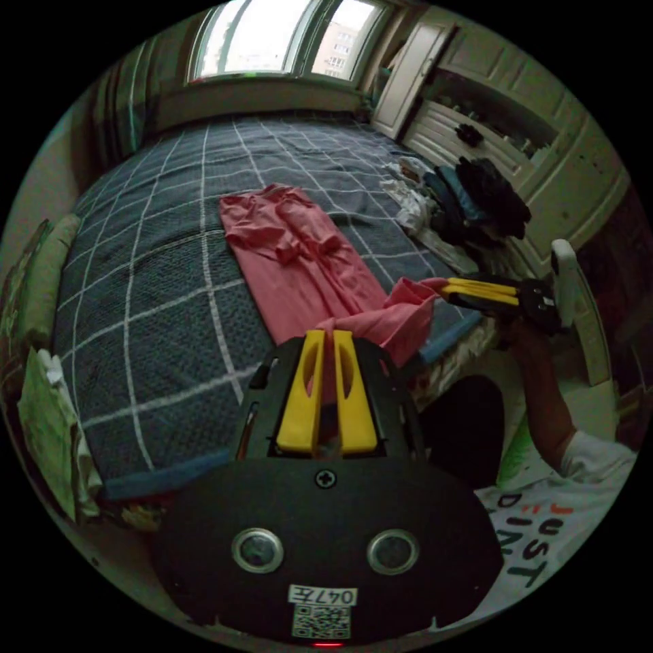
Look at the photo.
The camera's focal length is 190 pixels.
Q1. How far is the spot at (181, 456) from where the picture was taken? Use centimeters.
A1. 17.9

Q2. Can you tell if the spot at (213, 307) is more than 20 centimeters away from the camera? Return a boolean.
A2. true

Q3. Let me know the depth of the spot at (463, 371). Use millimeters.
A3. 404

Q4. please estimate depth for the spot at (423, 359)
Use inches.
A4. 13.6

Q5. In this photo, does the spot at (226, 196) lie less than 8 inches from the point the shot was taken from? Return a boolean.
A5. false

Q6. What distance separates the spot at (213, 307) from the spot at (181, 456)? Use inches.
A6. 9.0

